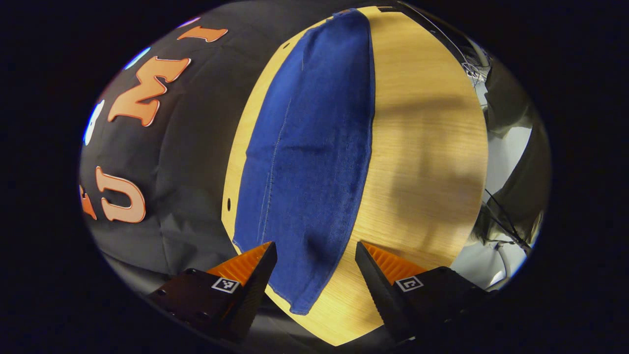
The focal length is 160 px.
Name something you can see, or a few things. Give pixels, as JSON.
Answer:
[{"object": "cuffs", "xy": [300, 300]}]

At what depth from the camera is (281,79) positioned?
34.7cm

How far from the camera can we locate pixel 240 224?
0.40 metres

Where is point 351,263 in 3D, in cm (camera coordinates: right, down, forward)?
(4.3, 10.7, 15.1)

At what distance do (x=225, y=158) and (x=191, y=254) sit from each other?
1.955ft

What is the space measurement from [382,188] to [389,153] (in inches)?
1.53

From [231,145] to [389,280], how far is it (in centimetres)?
73.4

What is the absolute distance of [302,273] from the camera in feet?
0.65

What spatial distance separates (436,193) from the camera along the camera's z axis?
101mm

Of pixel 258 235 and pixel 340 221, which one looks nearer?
pixel 340 221

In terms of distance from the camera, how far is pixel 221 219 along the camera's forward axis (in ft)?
2.05

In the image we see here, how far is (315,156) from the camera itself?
208mm

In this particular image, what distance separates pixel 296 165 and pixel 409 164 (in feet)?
0.53

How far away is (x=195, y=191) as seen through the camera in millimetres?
550

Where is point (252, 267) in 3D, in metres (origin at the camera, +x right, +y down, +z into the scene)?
(-0.049, 0.080, 0.100)

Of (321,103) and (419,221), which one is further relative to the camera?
(321,103)

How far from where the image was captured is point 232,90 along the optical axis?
1.815 ft
